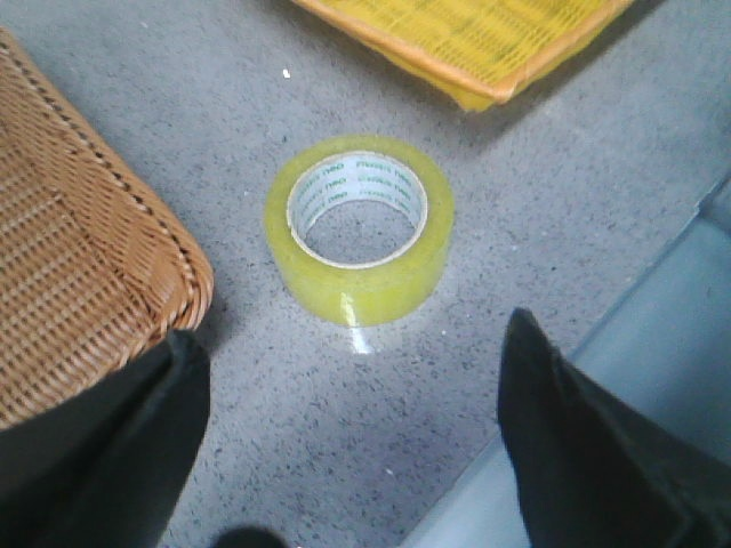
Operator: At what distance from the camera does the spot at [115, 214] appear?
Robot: Estimated at 33.1 cm.
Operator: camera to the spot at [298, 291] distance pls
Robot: 32.4 cm, roughly.
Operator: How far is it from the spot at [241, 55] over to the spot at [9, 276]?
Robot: Somewhere around 23.9 cm.
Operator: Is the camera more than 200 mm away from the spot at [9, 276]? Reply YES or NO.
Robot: YES
